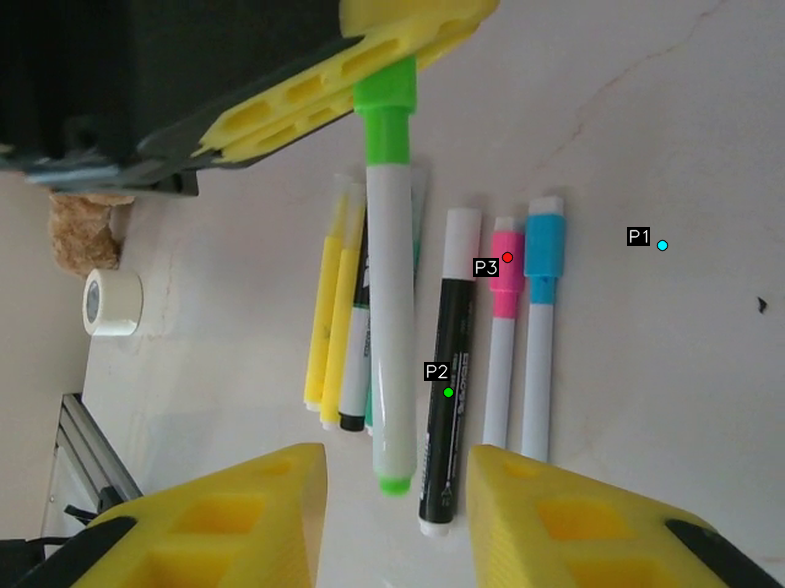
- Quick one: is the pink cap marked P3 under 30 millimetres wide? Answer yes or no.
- Yes.
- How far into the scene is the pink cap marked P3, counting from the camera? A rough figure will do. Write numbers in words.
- One hundred ninety-three millimetres.
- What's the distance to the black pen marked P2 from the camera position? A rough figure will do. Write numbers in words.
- Two hundred eight millimetres.
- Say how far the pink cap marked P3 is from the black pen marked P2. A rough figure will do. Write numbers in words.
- Sixty-three millimetres.
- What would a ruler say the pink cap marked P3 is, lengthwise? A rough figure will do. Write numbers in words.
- Forty-one millimetres.
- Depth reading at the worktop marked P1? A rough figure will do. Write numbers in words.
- One hundred sixty-five millimetres.
